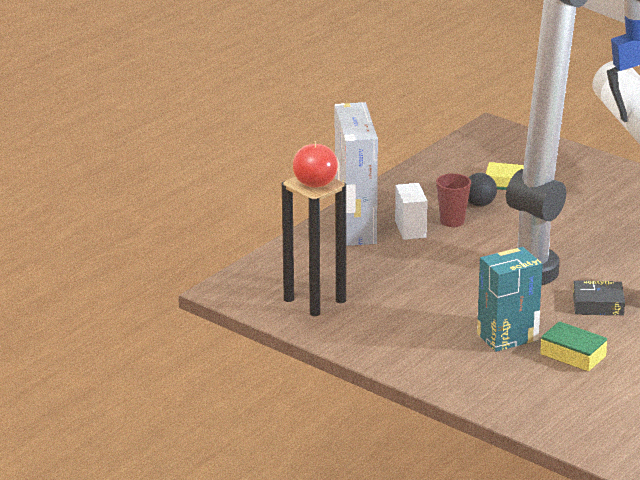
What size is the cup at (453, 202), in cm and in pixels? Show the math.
True size ≈ 10.3 cm
Edges: (453, 173), (453, 226)
Size in the image = 226 - 173 = 53 px
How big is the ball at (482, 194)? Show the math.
True size ≈ 6.4 cm
Edges: (482, 173), (482, 206)
Size in the image = 206 - 173 = 33 px
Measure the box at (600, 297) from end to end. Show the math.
True size ≈ 9.1 cm
Edges: (573, 297), (624, 298)
Size in the image = √((624 - 573)² + (298 - 297)²) = 51 px
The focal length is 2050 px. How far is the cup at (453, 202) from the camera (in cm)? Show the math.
Depth = focal length · true size / size in the image = 2050 · 10.3 / 53 = 398.4 cm
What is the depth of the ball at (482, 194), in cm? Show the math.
Depth = focal length · true size / size in the image = 2050 · 6.4 / 33 = 397.6 cm
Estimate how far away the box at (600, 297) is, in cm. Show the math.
Depth = focal length · true size / size in the image = 2050 · 9.1 / 51 = 365.8 cm
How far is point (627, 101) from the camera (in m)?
3.94
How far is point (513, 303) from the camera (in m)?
3.53
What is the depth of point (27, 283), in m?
5.43
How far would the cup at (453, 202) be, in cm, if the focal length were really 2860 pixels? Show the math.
Depth = focal length · true size / size in the image = 2860 · 10.3 / 53 = 555.8 cm
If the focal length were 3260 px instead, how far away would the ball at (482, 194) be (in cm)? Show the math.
Depth = focal length · true size / size in the image = 3260 · 6.4 / 33 = 632.2 cm
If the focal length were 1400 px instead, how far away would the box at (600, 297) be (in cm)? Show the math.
Depth = focal length · true size / size in the image = 1400 · 9.1 / 51 = 249.8 cm
